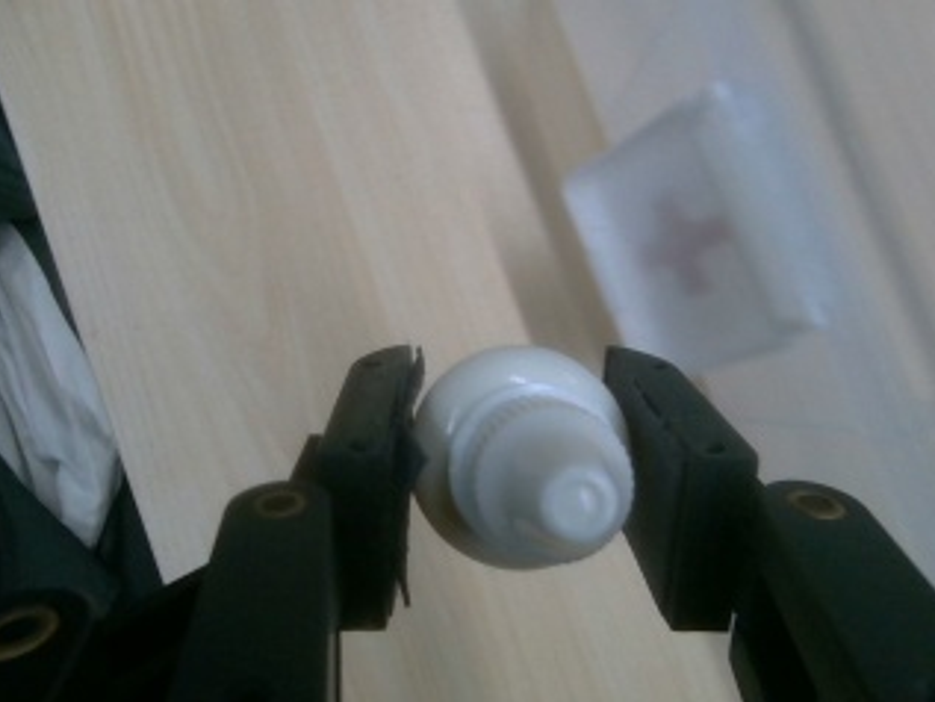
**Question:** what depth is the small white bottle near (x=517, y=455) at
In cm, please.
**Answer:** Roughly 7.7 cm.

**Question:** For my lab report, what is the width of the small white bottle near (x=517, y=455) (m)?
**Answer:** I'd put it at 0.027 m.

